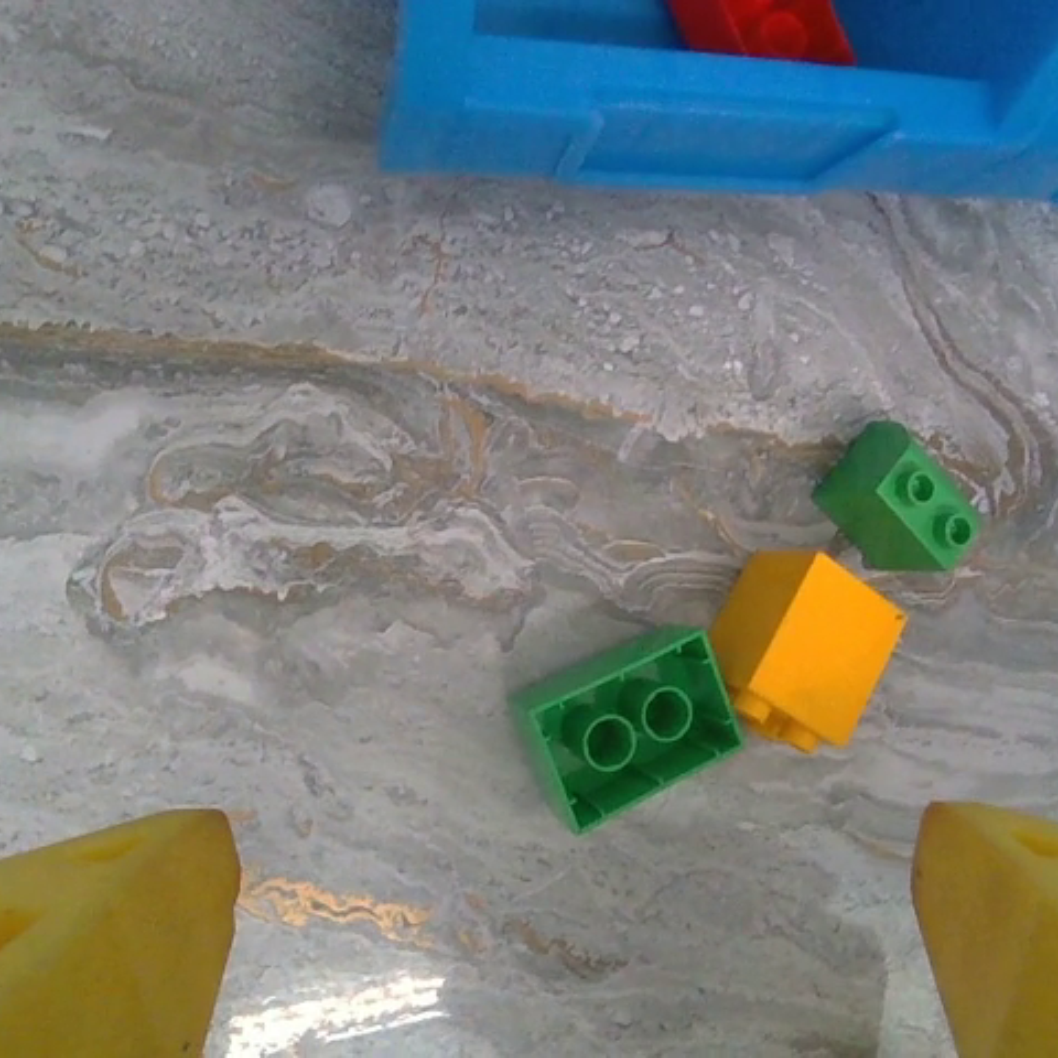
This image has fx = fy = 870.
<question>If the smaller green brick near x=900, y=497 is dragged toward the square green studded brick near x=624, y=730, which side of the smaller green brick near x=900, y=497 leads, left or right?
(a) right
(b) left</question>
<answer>(b)</answer>
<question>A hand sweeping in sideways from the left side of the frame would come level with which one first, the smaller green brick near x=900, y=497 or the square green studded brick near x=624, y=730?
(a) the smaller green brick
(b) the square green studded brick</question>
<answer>(b)</answer>
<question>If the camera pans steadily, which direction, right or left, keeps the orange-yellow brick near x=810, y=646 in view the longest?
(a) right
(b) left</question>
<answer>(a)</answer>
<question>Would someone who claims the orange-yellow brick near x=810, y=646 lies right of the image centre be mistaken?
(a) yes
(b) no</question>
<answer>(b)</answer>
